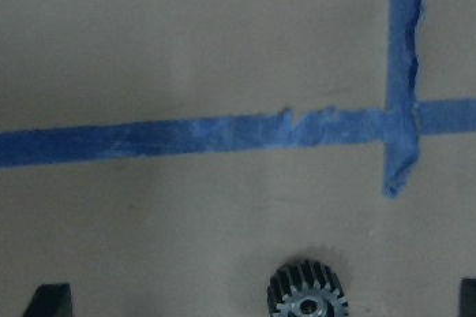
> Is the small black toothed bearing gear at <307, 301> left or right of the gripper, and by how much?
Around 14 mm to the right.
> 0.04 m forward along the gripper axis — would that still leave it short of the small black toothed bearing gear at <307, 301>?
No.
